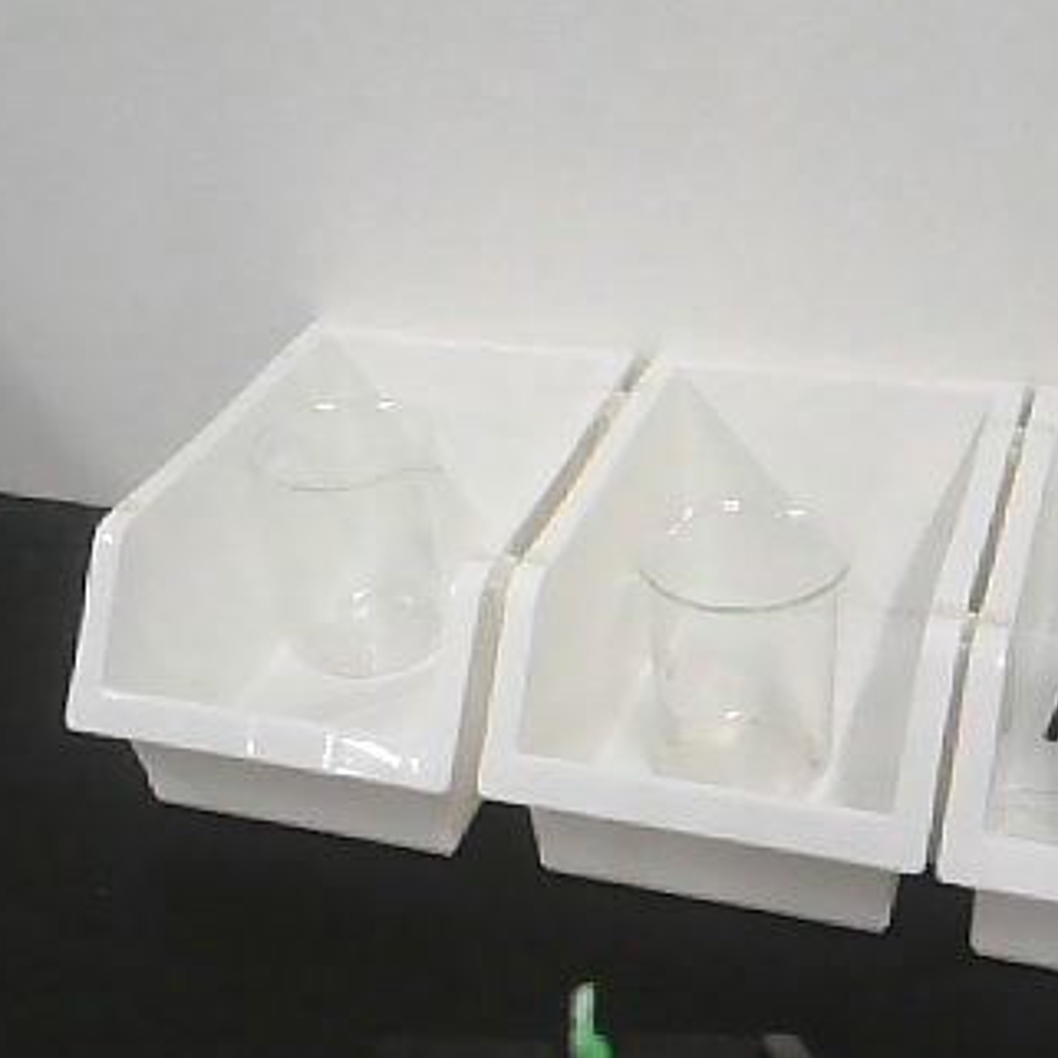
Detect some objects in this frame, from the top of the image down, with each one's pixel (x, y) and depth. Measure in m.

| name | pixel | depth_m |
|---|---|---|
| white plastic bin | [908, 472] | 0.673 |
| clear glass beaker | [354, 492] | 0.676 |
| white plastic bin | [179, 650] | 0.628 |

